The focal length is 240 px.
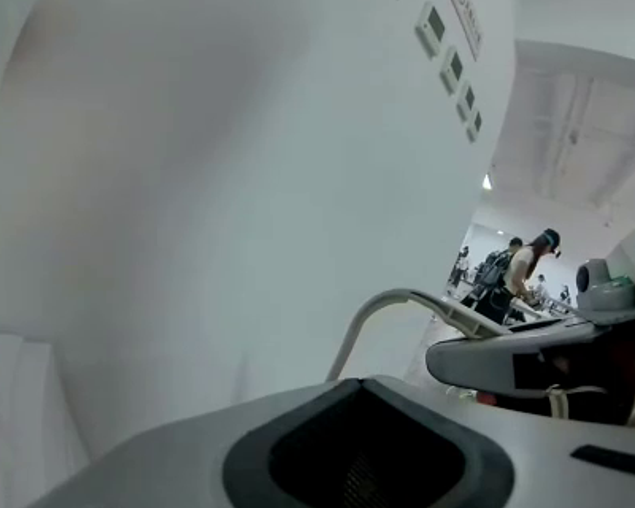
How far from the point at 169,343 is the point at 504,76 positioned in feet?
4.688

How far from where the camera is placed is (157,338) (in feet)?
0.850

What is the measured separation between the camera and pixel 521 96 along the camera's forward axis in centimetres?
230.8

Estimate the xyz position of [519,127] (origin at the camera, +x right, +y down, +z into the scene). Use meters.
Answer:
(3.231, -2.163, 2.858)

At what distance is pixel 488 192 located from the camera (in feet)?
15.904

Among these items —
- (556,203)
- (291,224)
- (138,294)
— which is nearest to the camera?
(138,294)

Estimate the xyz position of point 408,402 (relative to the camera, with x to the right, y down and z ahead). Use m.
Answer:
(0.033, 0.057, 0.078)

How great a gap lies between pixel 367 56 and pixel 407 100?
0.452ft

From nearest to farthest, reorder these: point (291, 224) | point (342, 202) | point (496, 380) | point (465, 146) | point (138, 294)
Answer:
1. point (496, 380)
2. point (138, 294)
3. point (291, 224)
4. point (342, 202)
5. point (465, 146)

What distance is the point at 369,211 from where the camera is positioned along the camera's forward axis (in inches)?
17.62

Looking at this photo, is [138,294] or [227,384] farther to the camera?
[227,384]

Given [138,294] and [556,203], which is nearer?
[138,294]

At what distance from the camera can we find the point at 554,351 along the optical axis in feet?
0.242

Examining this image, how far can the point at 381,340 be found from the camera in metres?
0.716

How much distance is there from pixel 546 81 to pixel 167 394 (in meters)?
4.170

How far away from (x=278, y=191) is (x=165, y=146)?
5.54 inches

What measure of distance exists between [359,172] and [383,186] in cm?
8.1

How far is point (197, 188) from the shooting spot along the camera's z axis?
0.243 metres

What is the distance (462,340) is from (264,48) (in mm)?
338

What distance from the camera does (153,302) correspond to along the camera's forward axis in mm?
246

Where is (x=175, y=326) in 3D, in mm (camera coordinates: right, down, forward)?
(-175, 85, 271)

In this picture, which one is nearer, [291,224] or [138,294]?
[138,294]

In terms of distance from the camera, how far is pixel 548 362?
75 millimetres
